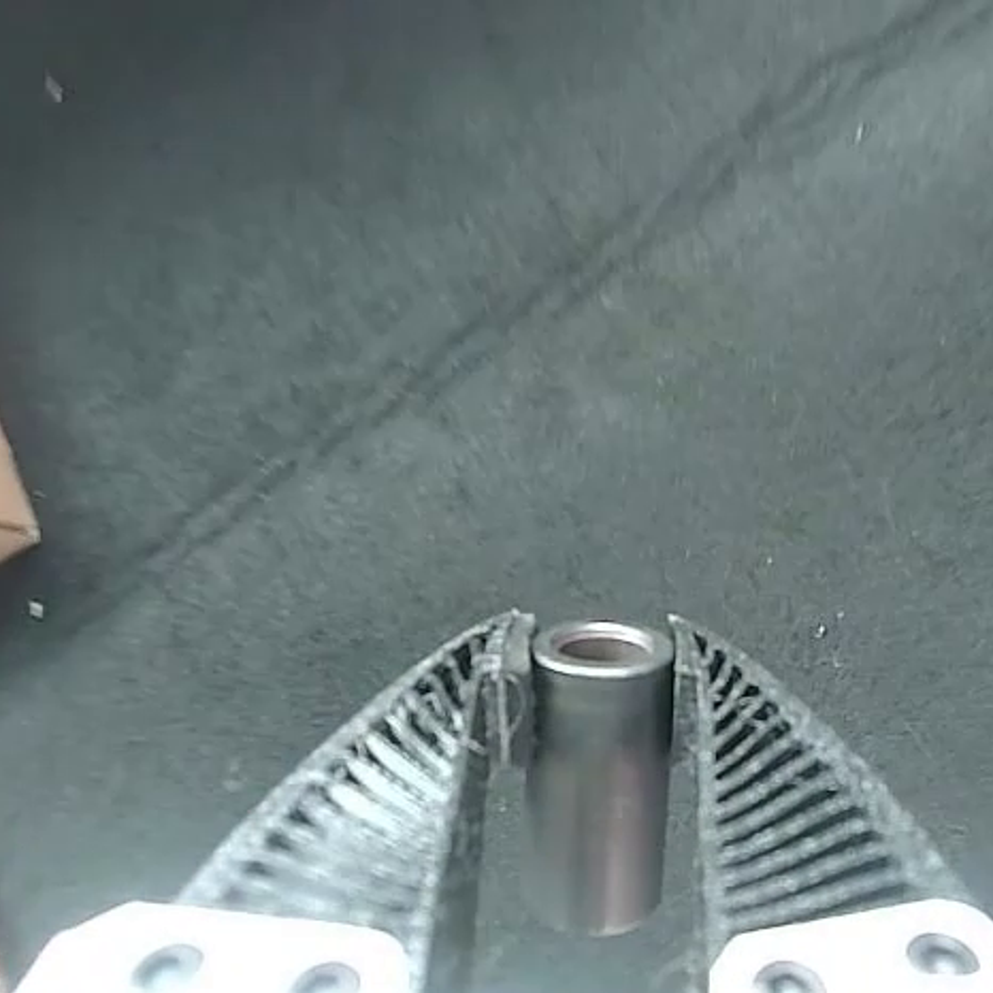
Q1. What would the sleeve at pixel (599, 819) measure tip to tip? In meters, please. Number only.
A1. 0.040

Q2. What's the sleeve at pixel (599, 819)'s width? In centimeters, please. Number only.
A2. 1.8

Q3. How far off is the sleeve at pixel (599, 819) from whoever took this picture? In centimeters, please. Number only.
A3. 12.2

